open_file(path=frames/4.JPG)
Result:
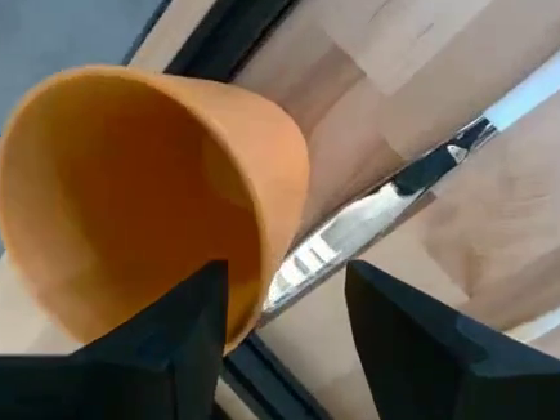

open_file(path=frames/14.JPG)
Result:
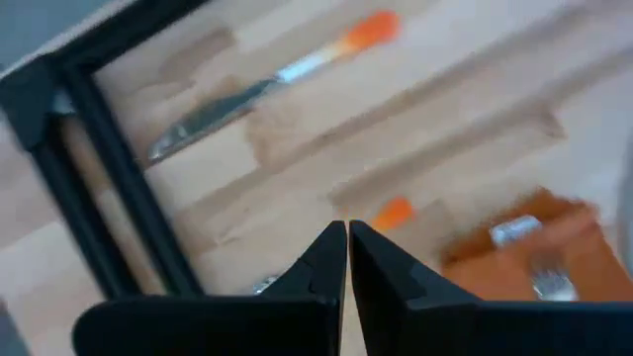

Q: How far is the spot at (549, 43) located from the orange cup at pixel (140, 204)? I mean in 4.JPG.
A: Roughly 155mm.
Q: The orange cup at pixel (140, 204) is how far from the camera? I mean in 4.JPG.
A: 150mm.
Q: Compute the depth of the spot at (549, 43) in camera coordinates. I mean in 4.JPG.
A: The camera is 151mm from the spot at (549, 43).
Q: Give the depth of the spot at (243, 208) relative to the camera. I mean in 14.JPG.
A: Depth: 277mm.
